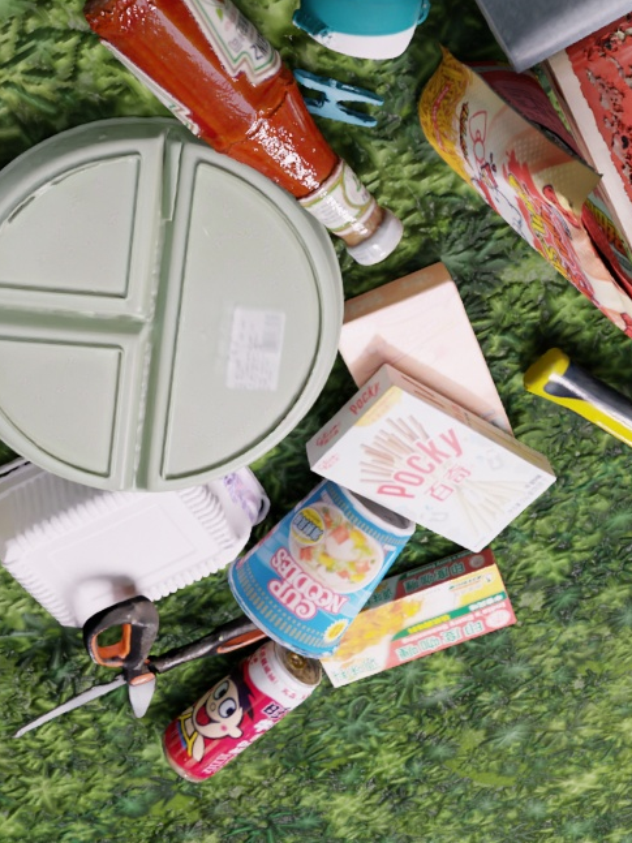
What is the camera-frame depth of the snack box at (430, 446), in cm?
80.8
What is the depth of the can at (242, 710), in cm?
93.6
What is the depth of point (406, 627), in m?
0.923
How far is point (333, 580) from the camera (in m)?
0.785
